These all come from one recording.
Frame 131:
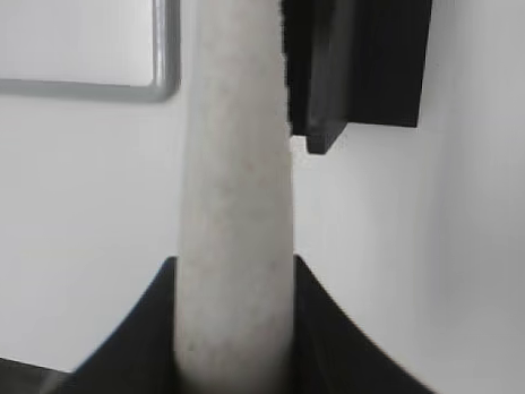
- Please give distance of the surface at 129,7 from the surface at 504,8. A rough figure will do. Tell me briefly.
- 7 in or so.
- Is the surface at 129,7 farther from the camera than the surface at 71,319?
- no
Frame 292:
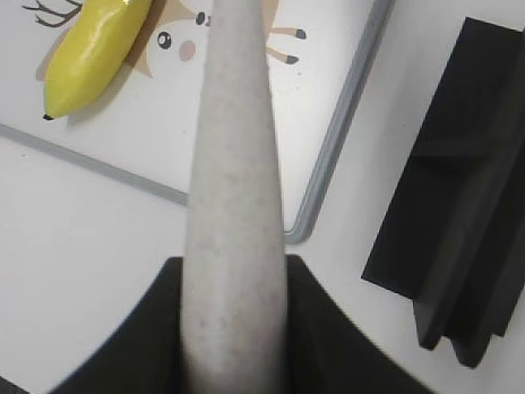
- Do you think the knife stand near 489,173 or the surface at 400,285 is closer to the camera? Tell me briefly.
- The nearer one is the knife stand near 489,173.
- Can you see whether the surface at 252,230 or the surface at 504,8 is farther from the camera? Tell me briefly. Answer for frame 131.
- The surface at 504,8 is further.
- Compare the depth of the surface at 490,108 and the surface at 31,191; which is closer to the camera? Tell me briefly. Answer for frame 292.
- The surface at 490,108 is nearer the lens.
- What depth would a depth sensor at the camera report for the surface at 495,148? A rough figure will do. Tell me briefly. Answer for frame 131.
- I'd say 10 in.
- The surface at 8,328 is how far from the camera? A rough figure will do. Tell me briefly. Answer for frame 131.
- Roughly 13 in from the viewpoint.
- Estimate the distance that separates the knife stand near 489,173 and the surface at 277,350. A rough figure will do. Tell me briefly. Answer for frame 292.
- Just about 6 in.
